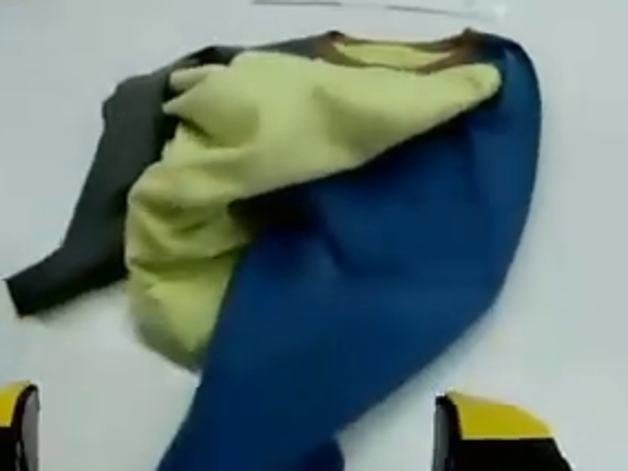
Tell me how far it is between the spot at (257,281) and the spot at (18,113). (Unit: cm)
37.9 centimetres
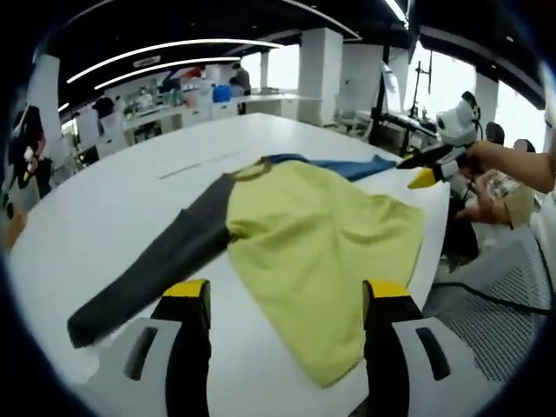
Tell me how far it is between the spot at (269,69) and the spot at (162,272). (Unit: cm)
636.8 centimetres
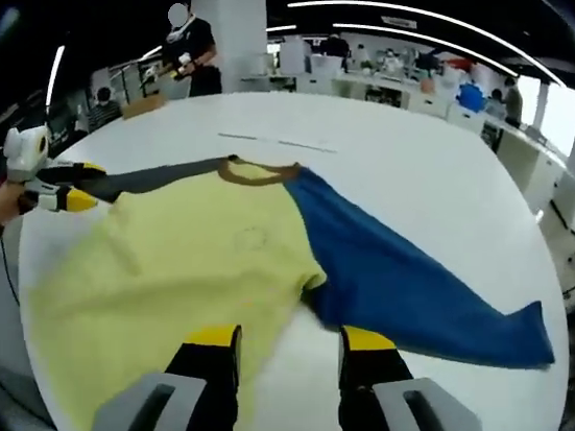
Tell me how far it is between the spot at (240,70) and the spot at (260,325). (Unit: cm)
300.2 centimetres
